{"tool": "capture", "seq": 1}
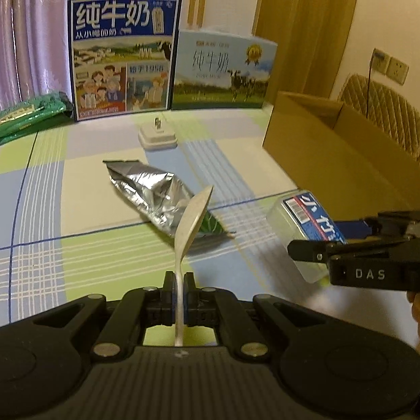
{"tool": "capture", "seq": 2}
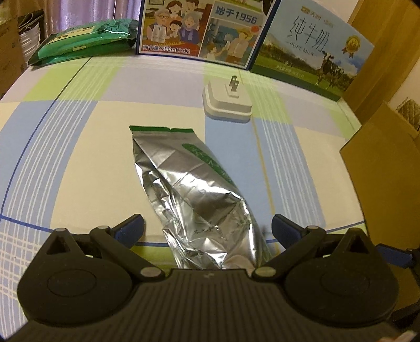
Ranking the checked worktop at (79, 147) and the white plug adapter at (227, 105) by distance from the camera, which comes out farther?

the white plug adapter

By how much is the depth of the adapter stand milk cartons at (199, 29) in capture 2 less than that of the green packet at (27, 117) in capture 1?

15.0 cm

